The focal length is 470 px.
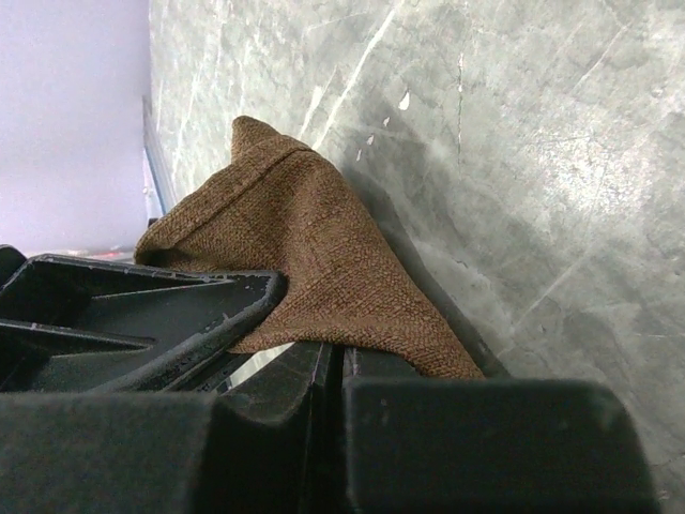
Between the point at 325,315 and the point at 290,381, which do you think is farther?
the point at 325,315

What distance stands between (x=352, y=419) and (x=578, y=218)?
0.072 meters

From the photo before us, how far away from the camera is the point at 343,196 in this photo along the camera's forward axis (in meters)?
0.139

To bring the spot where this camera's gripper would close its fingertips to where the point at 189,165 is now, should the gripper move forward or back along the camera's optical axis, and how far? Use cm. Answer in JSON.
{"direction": "forward", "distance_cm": 25.7}

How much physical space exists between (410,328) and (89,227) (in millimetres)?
715

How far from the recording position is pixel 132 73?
541mm

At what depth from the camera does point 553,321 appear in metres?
0.095

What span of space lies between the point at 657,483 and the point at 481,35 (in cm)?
9.5

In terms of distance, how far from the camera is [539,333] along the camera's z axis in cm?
9.8

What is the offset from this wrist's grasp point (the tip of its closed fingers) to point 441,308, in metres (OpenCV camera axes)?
(0.025, -0.004, -0.021)

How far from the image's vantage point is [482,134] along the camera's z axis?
4.10 inches

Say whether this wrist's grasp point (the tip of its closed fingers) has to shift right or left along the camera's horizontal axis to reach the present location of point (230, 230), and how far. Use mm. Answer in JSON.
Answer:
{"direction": "left", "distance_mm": 34}

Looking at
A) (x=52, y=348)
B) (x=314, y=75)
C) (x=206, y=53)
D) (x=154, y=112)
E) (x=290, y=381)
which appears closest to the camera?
(x=290, y=381)

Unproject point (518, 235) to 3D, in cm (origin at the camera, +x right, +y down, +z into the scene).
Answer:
(3.9, -0.5, 9.9)

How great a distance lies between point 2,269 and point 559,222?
5.94 inches

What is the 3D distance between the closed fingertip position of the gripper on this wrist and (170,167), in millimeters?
413

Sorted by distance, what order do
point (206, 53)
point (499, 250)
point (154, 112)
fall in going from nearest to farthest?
point (499, 250) < point (206, 53) < point (154, 112)

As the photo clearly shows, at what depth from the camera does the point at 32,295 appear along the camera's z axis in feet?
0.462

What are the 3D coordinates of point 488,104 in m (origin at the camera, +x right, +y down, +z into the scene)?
(0.033, -0.034, 0.101)

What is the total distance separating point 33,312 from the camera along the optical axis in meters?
0.140

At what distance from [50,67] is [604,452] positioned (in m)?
0.610

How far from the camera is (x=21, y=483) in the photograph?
0.031 meters

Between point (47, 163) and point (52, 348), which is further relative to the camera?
point (47, 163)

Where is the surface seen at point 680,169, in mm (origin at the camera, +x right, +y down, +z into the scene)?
(53, -14, 69)

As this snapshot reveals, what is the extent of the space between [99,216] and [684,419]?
0.756 meters

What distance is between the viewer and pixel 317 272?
126 mm
